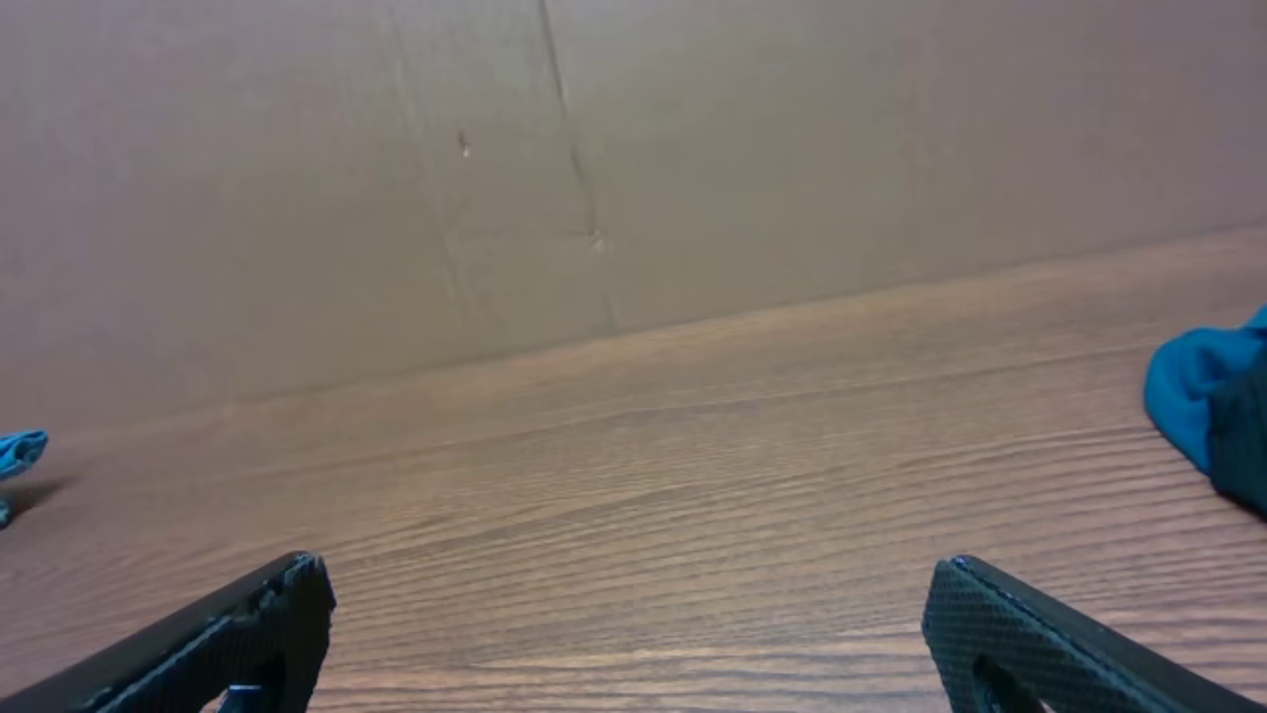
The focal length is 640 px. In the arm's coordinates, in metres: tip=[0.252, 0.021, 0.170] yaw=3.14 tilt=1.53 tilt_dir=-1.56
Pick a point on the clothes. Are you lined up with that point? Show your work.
Clothes: at (1220, 397)
Spot straight below the gripper: below the image
Gap right in the image ≈ 0.274 m
Gap up in the image ≈ 0.213 m
Image right, in the arm's axes = (cos(yaw), sin(yaw)) = (cos(3.14), sin(3.14)) = (-1.000, 0.002)
Image up, in the arm's axes = (-sin(yaw), cos(yaw)) = (-0.002, -1.000)
Move = gap right × image right + gap up × image up = 0.274 × (-1.000, 0.002) + 0.213 × (-0.002, -1.000) = (-0.274, -0.212) m
Goal = tip + move = (0.252, 0.021) + (-0.274, -0.212) = (-0.022, -0.191) m
Distance to move = √((-0.274)² + (-0.212)²) = 0.346 m
Lined up (within 0.02 m)? 0.346 ≥ 0.02, so no
